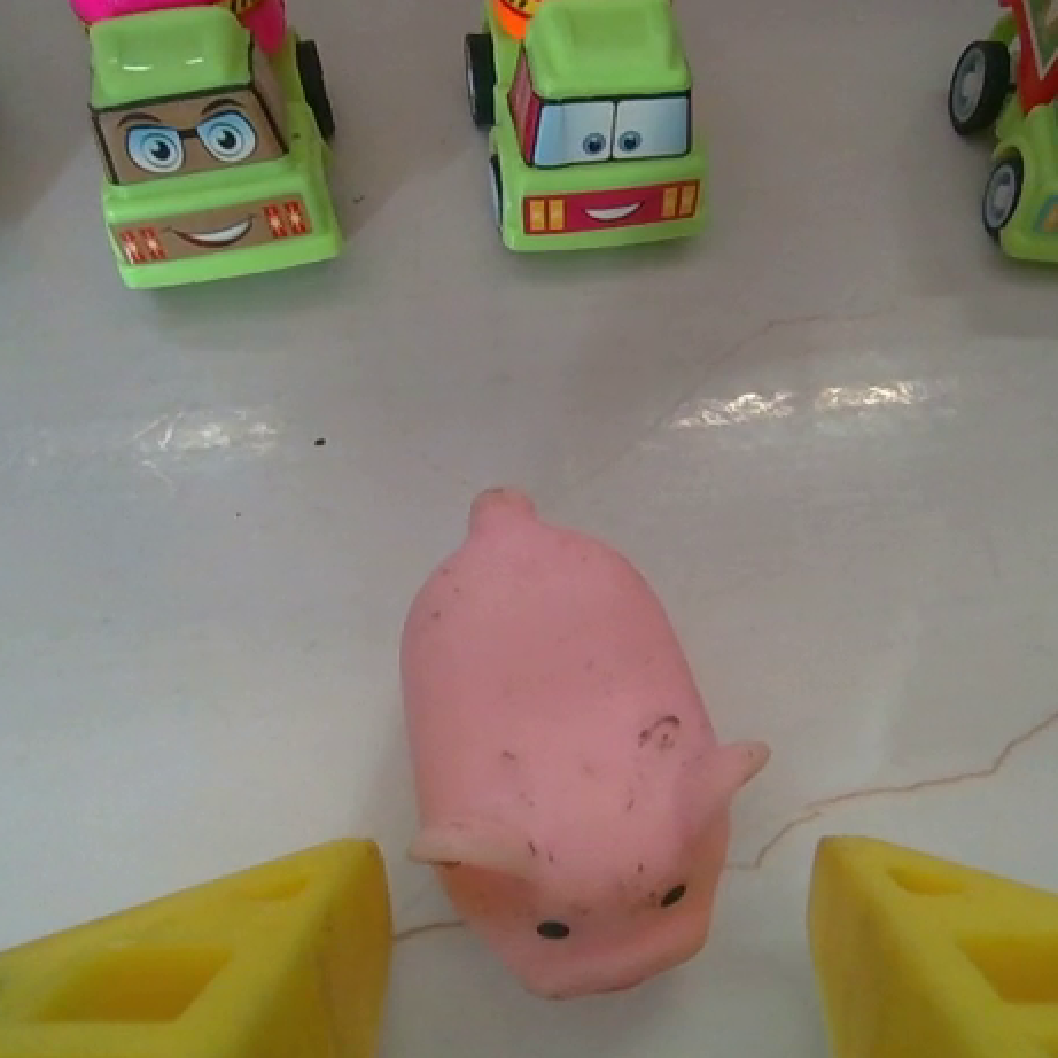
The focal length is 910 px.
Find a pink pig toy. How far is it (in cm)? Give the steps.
Location: (561, 744)
Opposite edges: (427, 581), (701, 947)
Apparent size = √((701 - 427)² + (947 - 581)²) = 457 px
Real size ≈ 4.5 cm
Depth = focal length · real size / apparent size = 910 · 4.5 / 457 = 9.0 cm
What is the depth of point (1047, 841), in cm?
10.6
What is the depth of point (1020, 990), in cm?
7.2
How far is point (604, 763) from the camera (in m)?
0.08
